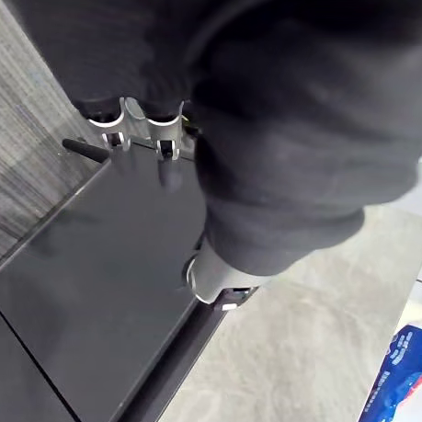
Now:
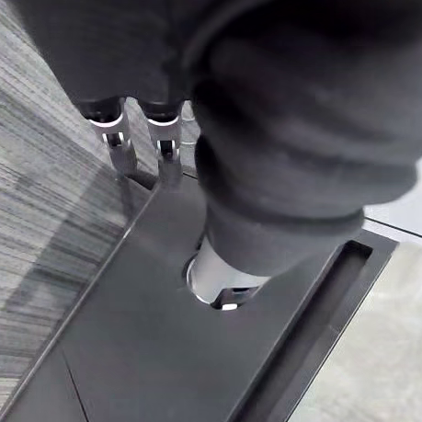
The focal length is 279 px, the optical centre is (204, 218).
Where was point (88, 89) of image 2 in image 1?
on the gripper
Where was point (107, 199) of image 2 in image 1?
[44, 171]
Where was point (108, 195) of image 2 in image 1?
[47, 167]
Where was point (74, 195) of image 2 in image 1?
[10, 158]
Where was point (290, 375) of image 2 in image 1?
hidden
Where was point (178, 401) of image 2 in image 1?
[141, 305]
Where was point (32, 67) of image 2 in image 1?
[2, 22]
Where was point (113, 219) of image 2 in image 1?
[47, 194]
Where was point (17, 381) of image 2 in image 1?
out of view
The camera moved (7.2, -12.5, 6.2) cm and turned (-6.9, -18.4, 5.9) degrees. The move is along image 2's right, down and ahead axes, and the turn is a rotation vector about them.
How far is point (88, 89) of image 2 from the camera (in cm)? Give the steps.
Same point in image 1: it moves with the camera, so can't triangulate
Depth: about 7.7 cm
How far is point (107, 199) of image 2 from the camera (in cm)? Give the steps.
Same point in image 1: (44, 171)
Lens distortion: small
Corrected for the turn = (44, 171) rotated by (6.9, 18.4, -5.9) degrees = (140, 154)
Shift in y = 154 - 199 = -45 px
Pixels from centre = 154 - 218 = -64 px
Depth = (focal length * move down - pixels from centre * move ahead) / shift = (279 * (-12.5) - (-64) * 6.2) / (-45) = (-3487.5 - (-396.8)) / (-45) = -3090.7 / (-45) = 68.7 cm
